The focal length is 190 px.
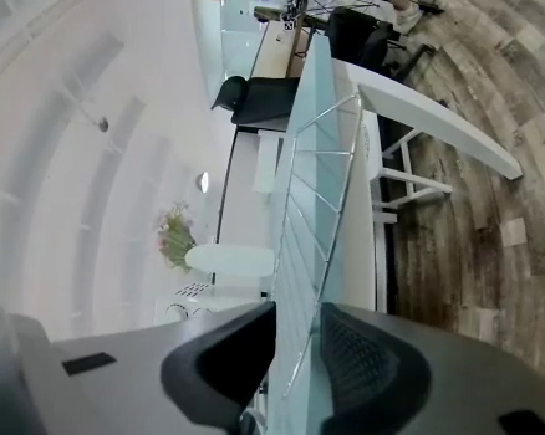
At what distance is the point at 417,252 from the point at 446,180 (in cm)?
37.8

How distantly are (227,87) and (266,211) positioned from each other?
2.502 feet

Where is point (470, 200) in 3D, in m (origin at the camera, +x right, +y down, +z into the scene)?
(0.781, -0.066, 0.507)

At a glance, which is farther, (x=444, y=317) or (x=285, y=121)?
(x=285, y=121)

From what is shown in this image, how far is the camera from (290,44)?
1160 mm

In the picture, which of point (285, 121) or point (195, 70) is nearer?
point (285, 121)

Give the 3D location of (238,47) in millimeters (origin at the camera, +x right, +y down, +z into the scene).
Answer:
(-892, -3829, 3417)

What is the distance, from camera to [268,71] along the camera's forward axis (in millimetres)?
1177

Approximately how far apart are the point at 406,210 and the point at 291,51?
1.332 metres

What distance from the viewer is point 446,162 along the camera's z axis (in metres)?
0.622

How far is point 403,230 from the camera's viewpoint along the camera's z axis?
86.8 cm

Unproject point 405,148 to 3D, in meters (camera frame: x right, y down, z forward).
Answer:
(0.691, -0.370, 0.812)

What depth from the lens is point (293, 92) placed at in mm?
934

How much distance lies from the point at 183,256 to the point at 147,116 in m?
4.223

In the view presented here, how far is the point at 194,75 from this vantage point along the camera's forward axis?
8.903 feet

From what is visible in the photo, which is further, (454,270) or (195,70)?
(195,70)

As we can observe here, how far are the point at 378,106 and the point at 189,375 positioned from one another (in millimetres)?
367

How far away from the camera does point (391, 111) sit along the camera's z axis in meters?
0.255

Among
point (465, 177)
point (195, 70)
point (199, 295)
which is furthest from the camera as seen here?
point (195, 70)

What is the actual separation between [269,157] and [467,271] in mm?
1053

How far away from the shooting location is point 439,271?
628mm

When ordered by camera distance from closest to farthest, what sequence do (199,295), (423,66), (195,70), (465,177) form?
(199,295)
(465,177)
(423,66)
(195,70)

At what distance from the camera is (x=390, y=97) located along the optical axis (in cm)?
23.1
